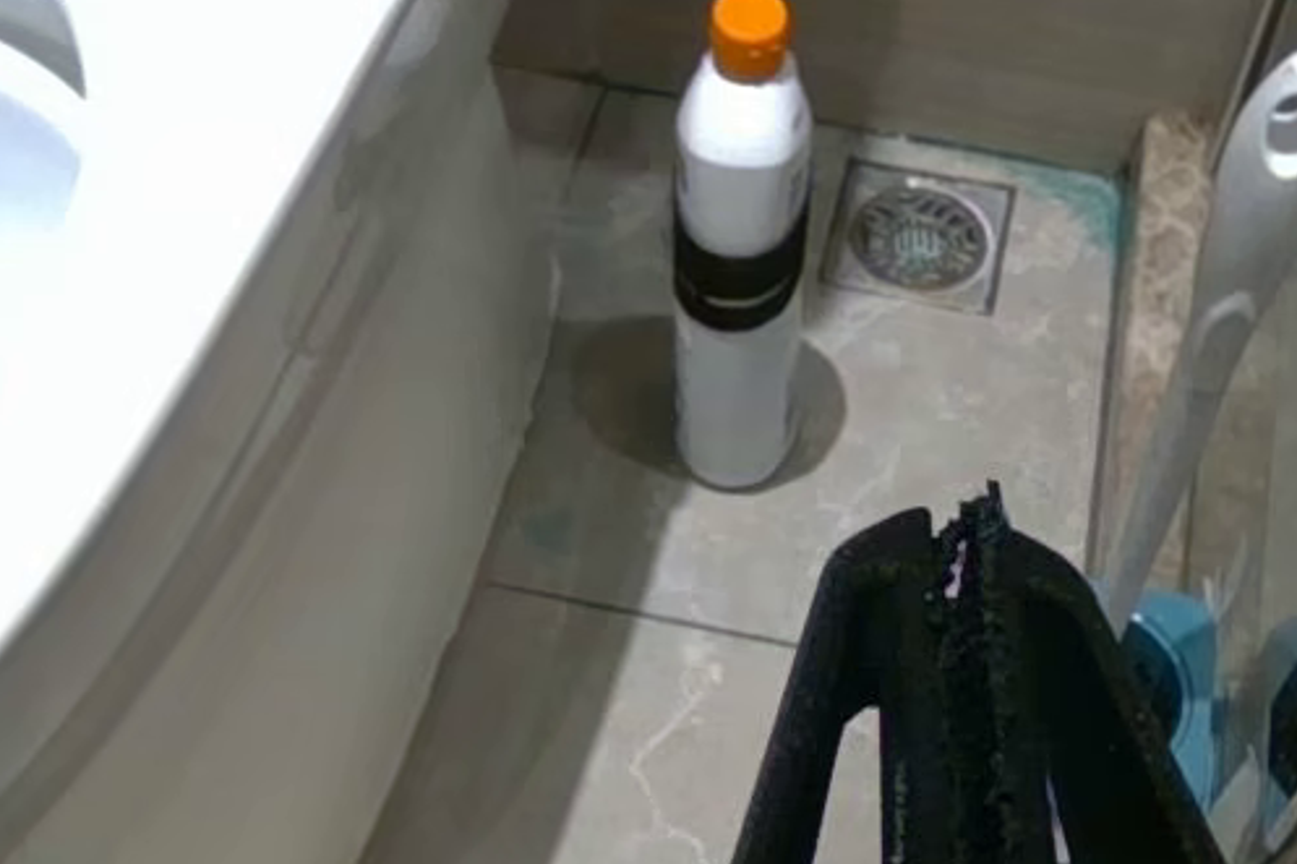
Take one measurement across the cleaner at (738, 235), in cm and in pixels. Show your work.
Actual size ~ 5.7 cm
Opposite edges: (674, 234), (804, 238)
Size in pixels = sqrt((804 - 674)**2 + (238 - 234)**2) = 130 px
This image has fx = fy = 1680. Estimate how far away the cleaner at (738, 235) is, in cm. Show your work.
Distance = focal length * actual size / size in pixels = 1680 * 5.7 / 130 = 73.7 cm
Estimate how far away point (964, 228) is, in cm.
95.0
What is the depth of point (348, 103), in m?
0.45
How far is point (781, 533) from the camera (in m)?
0.86
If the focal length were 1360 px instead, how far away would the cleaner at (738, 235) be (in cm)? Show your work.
Distance = focal length * actual size / size in pixels = 1360 * 5.7 / 130 = 59.6 cm
